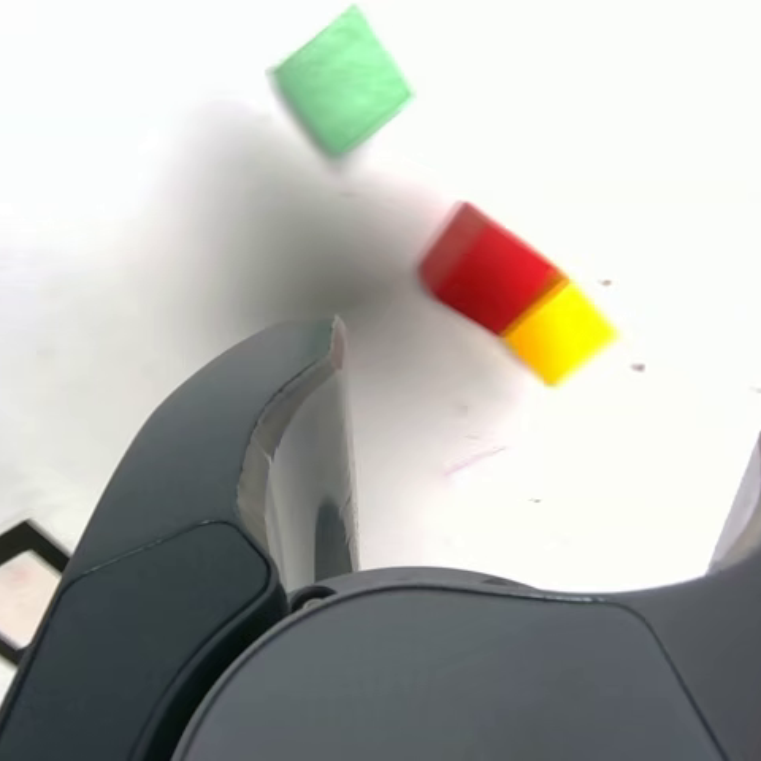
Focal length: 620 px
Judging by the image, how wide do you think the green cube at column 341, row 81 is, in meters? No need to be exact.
0.04 m.
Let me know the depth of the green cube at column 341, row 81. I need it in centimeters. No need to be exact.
23 cm.
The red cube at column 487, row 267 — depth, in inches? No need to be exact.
10 in.
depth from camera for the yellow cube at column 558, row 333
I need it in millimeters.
280 mm.
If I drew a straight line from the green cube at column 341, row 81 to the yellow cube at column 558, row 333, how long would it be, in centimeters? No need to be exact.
14 cm.
